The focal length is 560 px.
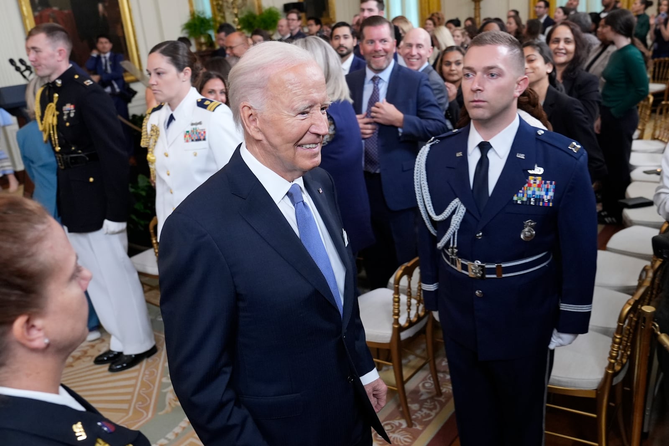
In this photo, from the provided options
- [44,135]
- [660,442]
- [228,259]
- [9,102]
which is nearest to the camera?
[228,259]

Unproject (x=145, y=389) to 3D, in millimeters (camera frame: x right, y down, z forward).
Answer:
(-1045, 921, 3092)

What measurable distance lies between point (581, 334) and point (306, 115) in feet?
4.16

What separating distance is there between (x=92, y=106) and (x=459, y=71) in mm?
2591

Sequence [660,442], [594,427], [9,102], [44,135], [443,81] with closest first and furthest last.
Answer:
[660,442]
[594,427]
[44,135]
[443,81]
[9,102]

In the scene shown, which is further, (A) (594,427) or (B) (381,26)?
(B) (381,26)

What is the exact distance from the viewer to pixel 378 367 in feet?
9.87

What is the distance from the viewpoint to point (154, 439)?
2.67 m

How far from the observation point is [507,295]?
1797 mm

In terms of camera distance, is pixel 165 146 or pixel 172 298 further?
pixel 165 146

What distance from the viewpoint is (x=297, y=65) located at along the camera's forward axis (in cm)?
127

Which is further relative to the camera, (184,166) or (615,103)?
(615,103)

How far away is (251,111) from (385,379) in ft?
6.77

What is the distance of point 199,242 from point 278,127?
0.32m

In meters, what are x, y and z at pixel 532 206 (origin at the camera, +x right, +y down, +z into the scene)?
(0.61, -0.05, 1.73)

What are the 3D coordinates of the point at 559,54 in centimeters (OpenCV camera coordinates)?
(157, -118, 391)

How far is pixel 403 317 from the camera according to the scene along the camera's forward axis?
259 centimetres

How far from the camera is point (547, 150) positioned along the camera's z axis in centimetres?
176

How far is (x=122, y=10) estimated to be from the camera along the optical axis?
8062 millimetres

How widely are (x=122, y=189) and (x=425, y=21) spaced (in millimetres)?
8201

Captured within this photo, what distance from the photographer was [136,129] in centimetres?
594

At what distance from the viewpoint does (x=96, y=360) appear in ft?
11.2

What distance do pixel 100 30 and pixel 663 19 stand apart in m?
8.56
